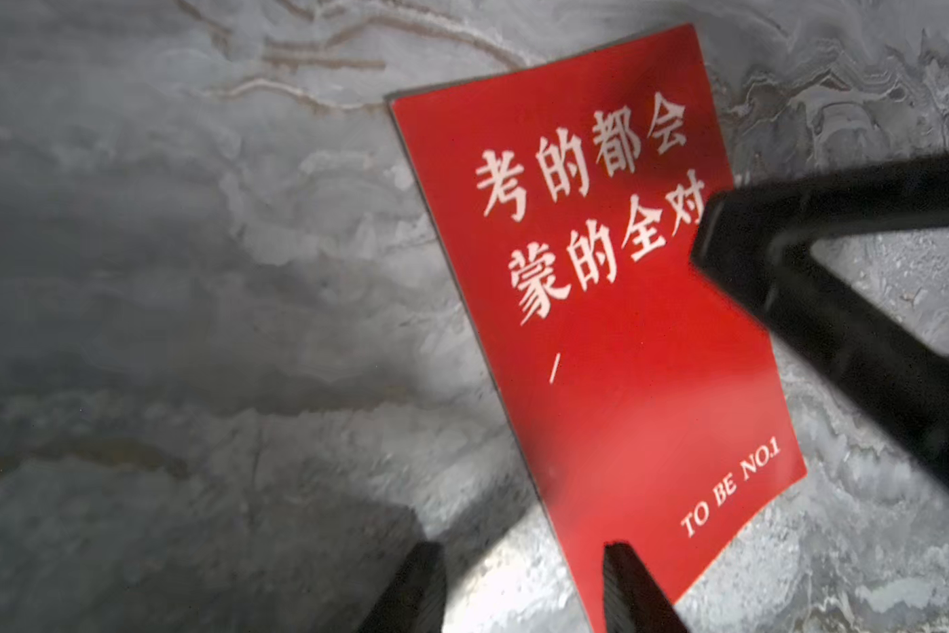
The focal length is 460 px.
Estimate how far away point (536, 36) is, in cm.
11.2
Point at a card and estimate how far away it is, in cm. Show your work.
Position in the image: (619, 324)
Edges: (541, 66), (724, 548)
Size in the image = √((724 - 541)² + (548 - 66)²) = 516 px
True size ≈ 14.3 cm
Distance from the camera = focal length × true size / size in the image = 460 × 14.3 / 516 = 12.7 cm
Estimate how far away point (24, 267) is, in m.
0.069
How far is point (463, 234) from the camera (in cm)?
10.2
